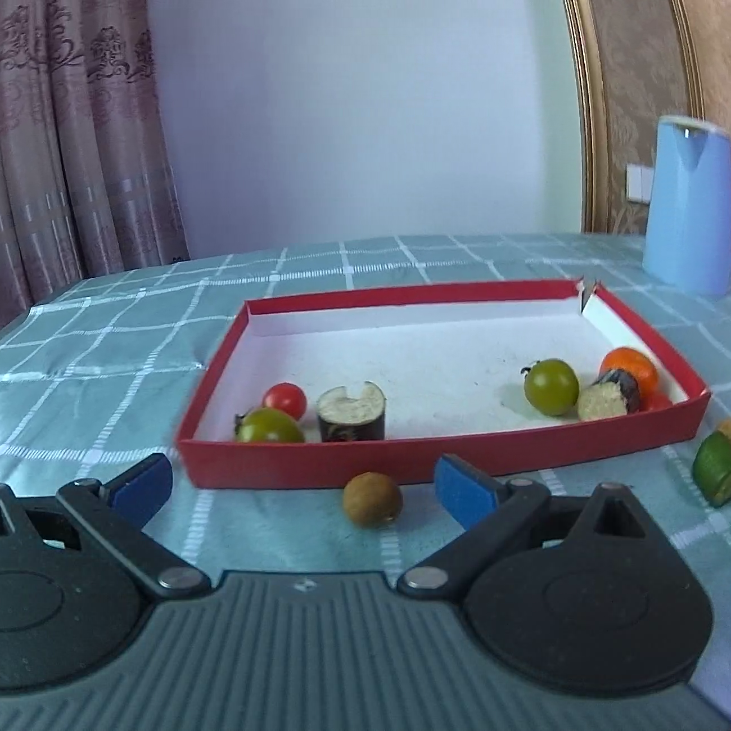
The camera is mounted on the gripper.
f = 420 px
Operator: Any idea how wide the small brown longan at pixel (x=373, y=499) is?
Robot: 1.0 inches.
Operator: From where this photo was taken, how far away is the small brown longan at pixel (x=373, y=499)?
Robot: 6.7 inches.
